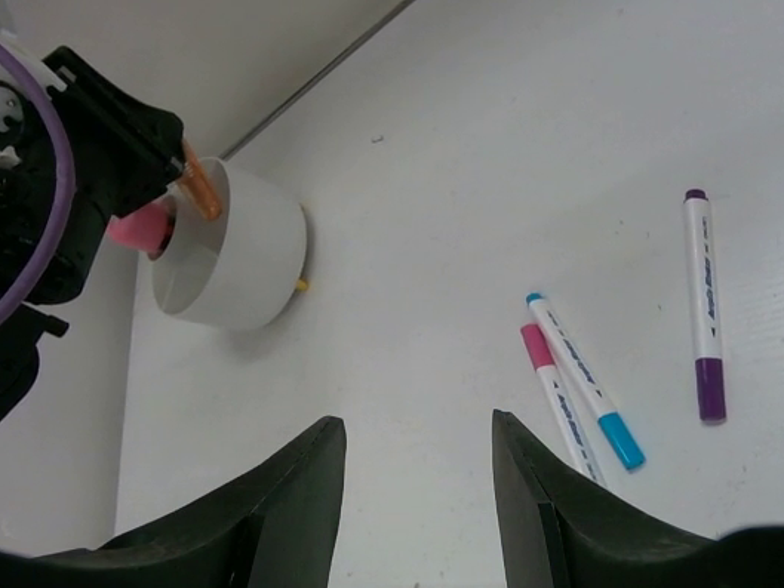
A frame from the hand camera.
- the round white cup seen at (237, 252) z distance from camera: 19.1 inches
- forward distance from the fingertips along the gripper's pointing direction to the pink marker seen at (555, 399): 4.7 inches
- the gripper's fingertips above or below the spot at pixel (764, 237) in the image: Below
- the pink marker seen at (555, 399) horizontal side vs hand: Right
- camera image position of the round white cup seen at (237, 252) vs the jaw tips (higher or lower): Higher
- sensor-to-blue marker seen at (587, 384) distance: 13.2 inches
